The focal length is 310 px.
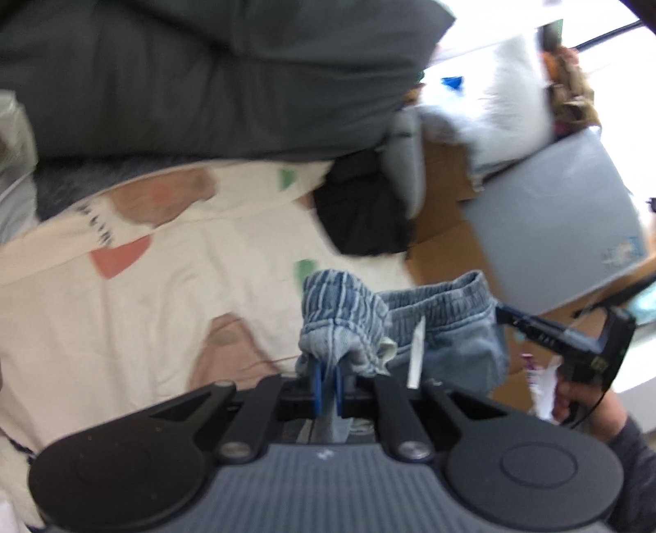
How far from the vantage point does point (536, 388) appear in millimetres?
797

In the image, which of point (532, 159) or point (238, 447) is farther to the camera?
point (532, 159)

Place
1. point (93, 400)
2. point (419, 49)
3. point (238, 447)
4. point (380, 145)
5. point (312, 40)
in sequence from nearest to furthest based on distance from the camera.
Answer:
point (238, 447)
point (93, 400)
point (312, 40)
point (419, 49)
point (380, 145)

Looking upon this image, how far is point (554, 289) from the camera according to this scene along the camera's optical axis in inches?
29.10

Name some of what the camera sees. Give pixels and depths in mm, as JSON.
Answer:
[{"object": "bed sheet", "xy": [135, 312], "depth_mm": 267}, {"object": "black garment", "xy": [361, 221], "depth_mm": 593}, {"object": "grey wrapped panel", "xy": [558, 229], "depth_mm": 687}, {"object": "big dark grey cushion", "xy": [204, 78], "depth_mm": 283}]

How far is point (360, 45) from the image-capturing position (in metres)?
0.352

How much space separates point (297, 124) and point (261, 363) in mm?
385

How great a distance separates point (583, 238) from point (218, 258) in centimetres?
93.8

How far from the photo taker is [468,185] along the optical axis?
76.5 centimetres

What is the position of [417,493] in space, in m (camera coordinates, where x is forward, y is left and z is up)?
(0.046, -0.017, -0.039)

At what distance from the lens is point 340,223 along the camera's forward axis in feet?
1.895

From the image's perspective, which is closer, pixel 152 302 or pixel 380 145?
pixel 152 302

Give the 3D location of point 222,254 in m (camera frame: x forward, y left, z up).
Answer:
(0.387, 0.142, 0.048)

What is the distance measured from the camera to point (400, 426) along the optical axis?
0.067m

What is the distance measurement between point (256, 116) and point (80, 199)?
0.277m

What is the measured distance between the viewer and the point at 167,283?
31.0cm

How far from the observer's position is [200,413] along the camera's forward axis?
7.2 cm

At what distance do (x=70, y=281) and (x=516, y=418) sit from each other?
0.339 meters
